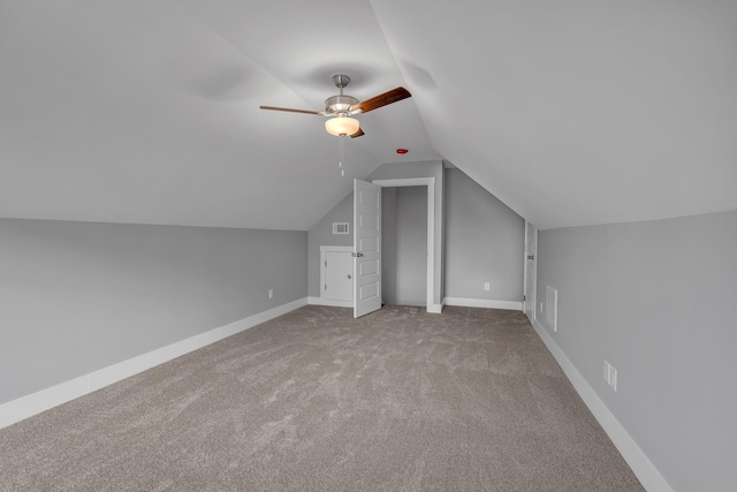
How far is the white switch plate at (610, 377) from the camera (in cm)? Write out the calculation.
Edges: (604, 360), (616, 391)
Physical size ≈ 19.2 cm
Apparent size = √((616 - 604)² + (391 - 360)²) = 33 px
Focal length ≈ 350 px
Depth = focal length × physical size / apparent size = 350 × 19.2 / 33 = 203.6 cm
